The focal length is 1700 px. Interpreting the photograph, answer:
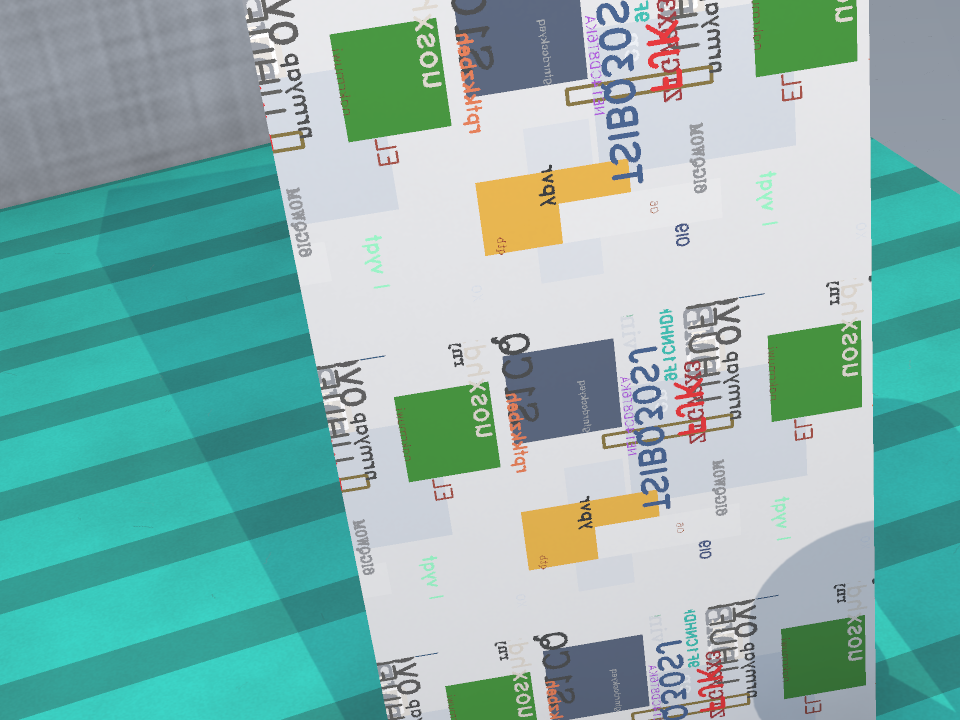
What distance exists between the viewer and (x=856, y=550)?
12.11 inches

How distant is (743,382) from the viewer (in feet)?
0.942

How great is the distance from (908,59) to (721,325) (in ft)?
6.977

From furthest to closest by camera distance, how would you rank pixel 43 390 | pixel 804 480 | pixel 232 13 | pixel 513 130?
1. pixel 232 13
2. pixel 43 390
3. pixel 804 480
4. pixel 513 130

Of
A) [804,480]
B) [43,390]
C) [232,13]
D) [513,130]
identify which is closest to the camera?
[513,130]

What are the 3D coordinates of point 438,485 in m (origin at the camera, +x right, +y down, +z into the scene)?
(-0.007, 0.021, 0.291)

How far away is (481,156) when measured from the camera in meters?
0.262

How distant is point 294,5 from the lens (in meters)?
0.247

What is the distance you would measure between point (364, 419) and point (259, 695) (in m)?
0.119

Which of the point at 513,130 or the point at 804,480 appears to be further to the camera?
the point at 804,480

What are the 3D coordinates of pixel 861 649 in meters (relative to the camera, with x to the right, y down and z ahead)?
(0.072, 0.054, 0.319)

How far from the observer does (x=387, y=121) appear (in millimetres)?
257

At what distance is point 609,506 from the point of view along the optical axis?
0.297m

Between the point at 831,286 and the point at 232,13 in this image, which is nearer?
the point at 831,286

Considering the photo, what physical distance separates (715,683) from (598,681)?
0.023 meters

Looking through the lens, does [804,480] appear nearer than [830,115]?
No

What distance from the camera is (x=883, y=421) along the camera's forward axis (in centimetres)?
43.9

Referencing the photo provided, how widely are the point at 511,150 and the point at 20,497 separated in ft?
0.809

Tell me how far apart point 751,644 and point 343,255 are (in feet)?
0.364

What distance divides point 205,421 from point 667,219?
24.1 centimetres

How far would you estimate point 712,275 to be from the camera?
0.276 meters

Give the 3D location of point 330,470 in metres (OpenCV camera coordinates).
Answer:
(-0.040, 0.029, 0.452)

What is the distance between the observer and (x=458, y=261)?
0.270 meters
